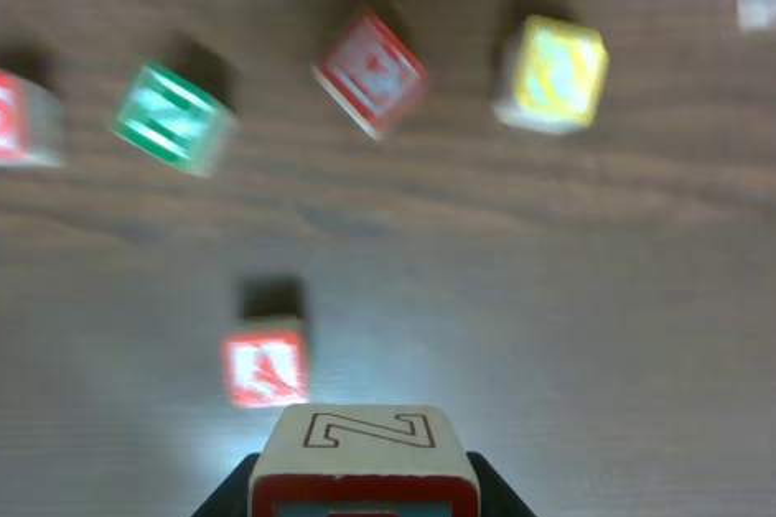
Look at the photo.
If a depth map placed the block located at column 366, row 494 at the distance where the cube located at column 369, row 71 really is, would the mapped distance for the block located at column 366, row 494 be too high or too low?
too high
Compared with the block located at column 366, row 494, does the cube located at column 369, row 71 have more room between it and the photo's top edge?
no
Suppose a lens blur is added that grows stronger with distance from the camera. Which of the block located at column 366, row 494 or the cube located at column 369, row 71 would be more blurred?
the cube
